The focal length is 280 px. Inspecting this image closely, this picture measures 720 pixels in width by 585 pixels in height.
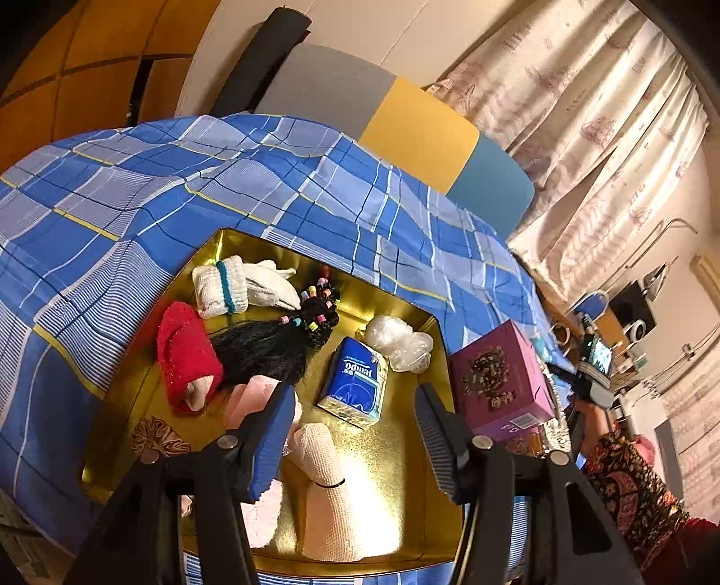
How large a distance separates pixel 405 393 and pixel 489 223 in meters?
0.99

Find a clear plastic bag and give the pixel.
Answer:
[398,342]

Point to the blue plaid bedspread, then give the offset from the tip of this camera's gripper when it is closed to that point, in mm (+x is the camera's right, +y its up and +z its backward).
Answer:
(135,212), offset (-273, 162, -119)

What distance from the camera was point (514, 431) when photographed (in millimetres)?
227

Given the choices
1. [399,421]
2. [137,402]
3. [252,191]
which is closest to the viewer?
[137,402]

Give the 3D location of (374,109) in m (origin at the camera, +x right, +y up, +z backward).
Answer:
(0.068, 0.694, -0.750)

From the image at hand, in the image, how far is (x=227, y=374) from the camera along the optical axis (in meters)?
0.20

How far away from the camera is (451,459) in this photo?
73 mm

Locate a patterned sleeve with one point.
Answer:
(630,486)

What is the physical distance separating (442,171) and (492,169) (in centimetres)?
22.8

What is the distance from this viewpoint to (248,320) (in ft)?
0.86

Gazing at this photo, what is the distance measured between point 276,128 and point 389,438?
752 mm

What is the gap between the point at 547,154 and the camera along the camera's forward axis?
0.85 m

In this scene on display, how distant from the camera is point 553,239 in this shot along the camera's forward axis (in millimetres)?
1111

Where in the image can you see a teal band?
[227, 288]

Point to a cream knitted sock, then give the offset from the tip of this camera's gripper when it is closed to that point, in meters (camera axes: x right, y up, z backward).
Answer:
(326, 486), offset (-0.018, -0.081, -0.029)

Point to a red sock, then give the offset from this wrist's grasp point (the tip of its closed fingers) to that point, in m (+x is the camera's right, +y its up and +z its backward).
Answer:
(187, 356), offset (-0.120, 0.004, -0.042)

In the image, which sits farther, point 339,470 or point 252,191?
point 252,191

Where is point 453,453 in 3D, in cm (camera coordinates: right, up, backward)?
(3.1, -4.3, -7.4)

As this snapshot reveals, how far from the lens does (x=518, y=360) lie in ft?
0.74

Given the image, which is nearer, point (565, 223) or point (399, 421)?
point (399, 421)

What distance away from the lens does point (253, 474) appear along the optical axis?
67 millimetres

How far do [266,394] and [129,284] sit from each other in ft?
0.61
